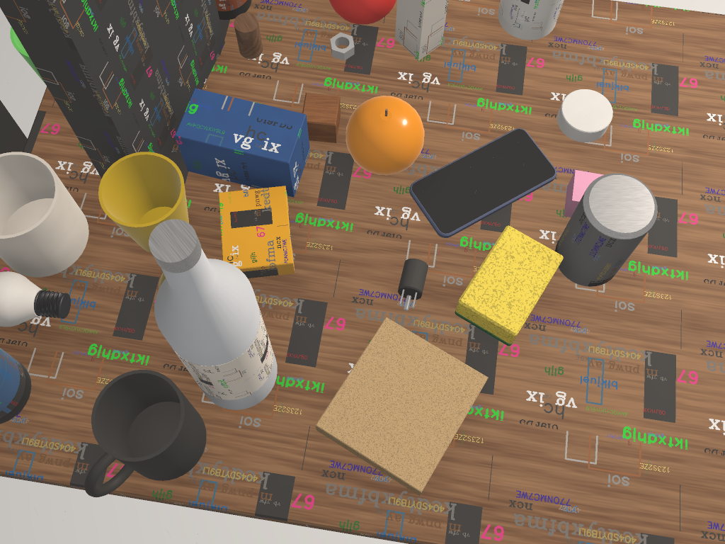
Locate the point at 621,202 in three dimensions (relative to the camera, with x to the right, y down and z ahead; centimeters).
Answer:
(23.1, -6.1, 72.2)

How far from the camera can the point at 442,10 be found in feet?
2.872

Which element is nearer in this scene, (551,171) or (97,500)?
(551,171)

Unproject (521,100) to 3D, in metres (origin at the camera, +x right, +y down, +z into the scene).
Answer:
(0.178, -0.192, 0.908)

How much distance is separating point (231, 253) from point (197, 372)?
0.174 m

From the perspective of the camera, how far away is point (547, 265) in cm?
79.2

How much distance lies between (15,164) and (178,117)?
6.81 inches

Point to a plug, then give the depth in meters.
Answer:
(412,281), 0.789 meters

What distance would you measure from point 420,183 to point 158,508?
36.67 inches

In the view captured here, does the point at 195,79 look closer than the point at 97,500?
Yes

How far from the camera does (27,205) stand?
85.0cm

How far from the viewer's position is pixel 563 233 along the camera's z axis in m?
0.799

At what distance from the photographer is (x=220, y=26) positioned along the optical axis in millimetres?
907

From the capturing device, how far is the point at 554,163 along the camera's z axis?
877 mm

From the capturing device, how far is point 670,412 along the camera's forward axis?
0.773 m

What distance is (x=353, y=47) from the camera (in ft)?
3.012

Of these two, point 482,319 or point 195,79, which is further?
point 195,79

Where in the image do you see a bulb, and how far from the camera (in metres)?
[28,300], 0.769 metres

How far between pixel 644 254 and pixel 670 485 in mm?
232
